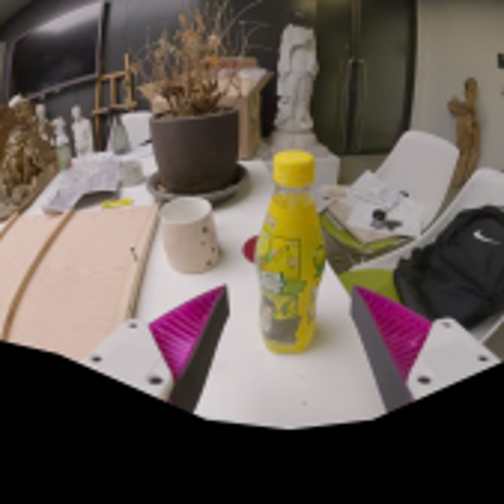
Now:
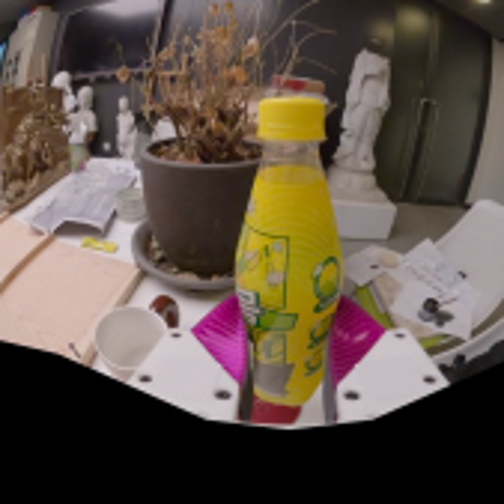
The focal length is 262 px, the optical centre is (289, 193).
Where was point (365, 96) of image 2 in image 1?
[295, 65]
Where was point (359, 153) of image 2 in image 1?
[297, 116]
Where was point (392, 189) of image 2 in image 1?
[332, 143]
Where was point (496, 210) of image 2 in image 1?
[422, 137]
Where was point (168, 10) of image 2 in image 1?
[106, 17]
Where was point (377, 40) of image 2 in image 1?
[300, 13]
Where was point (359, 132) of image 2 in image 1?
[294, 97]
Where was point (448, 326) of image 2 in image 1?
[399, 229]
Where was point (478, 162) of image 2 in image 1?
[413, 109]
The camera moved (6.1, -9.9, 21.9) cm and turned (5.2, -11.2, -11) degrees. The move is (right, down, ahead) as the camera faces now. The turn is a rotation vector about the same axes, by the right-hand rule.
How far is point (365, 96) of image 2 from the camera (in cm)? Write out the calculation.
Match in image 1: (295, 65)
Lens distortion: too large to triangulate
Depth ≈ 192.5 cm
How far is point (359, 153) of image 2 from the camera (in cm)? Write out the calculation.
Match in image 1: (297, 116)
Lens distortion: small
Corrected for the turn = (297, 116) rotated by (-5.2, 11.2, 11) degrees = (361, 147)
Parallax in y = 147 - 153 = -6 px, too small to triangulate
Depth ≈ 215.1 cm
